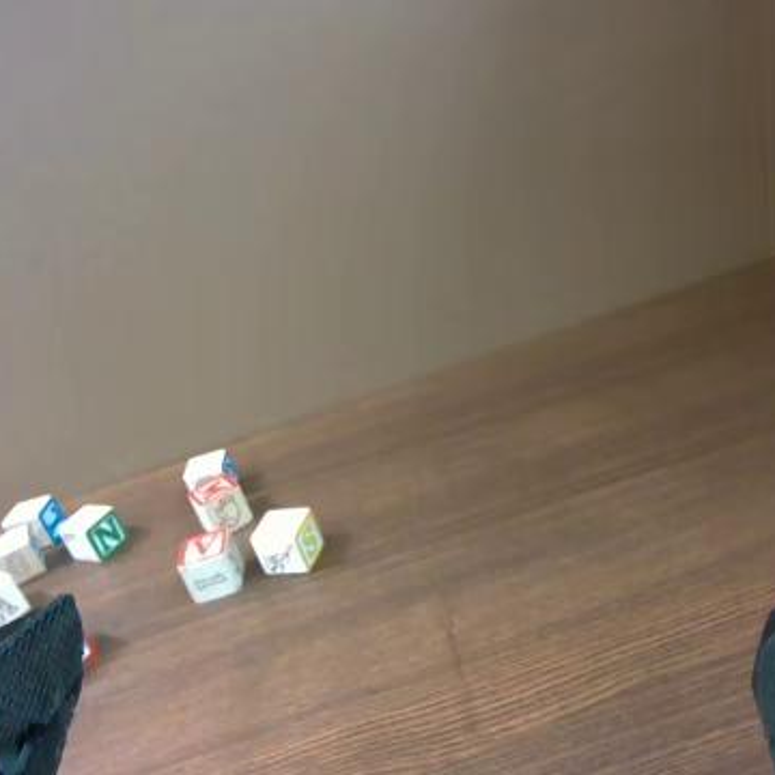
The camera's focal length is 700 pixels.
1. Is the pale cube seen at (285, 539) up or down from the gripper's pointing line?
down
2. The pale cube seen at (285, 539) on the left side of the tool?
Yes.
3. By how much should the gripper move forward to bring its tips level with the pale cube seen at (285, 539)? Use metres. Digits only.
0.275
